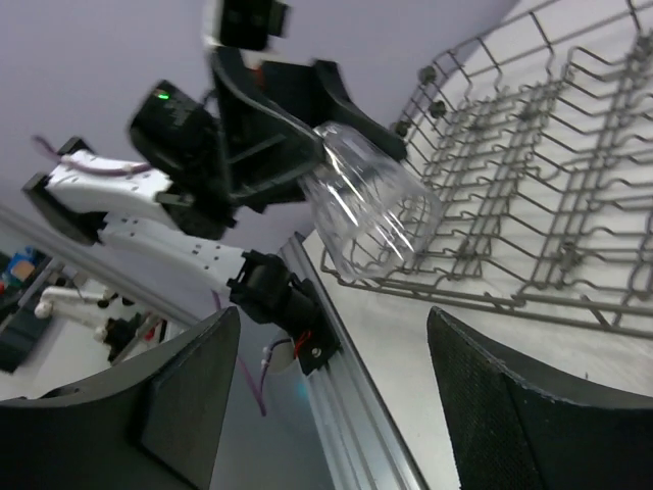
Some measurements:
**Is the rack at (x=551, y=174) at a distance of less than 40 in from the tips of the gripper fingers? Yes or no?**
Yes

**How far does the hand need to go straight ahead to be even with the cup at (x=372, y=209)?**
About 2.2 in.

**How far apart sideways are the gripper tips and the cup at (x=372, y=209), and in what direction?**
About 0.8 in right.

